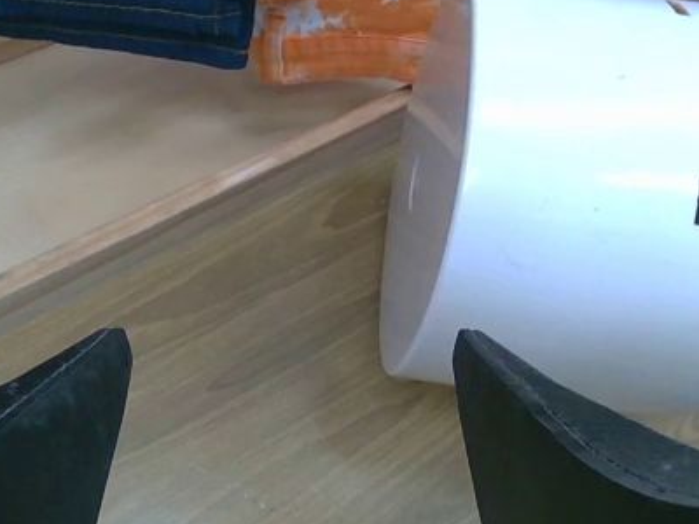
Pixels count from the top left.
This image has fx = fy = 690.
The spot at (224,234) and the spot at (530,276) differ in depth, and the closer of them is the spot at (530,276).
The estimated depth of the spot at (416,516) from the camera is 461 mm.
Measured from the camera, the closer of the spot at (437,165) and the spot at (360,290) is the spot at (437,165).
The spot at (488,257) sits 305 mm from the camera.
